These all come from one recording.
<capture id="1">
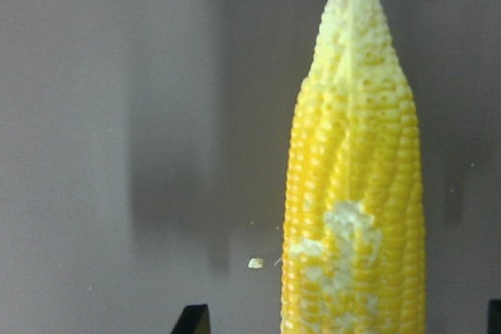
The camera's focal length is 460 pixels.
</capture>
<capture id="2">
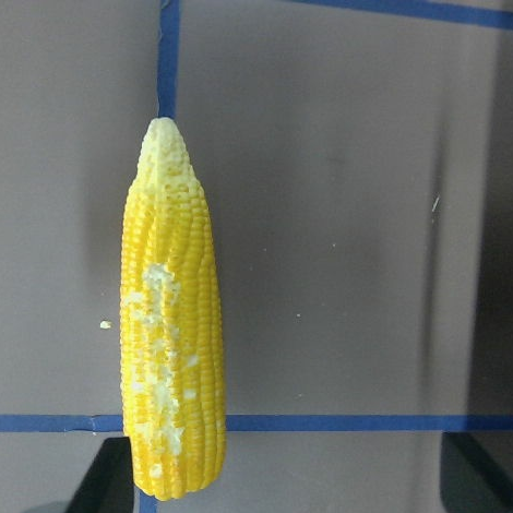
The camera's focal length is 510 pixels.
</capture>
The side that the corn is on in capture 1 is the right.
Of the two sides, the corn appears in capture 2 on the left.
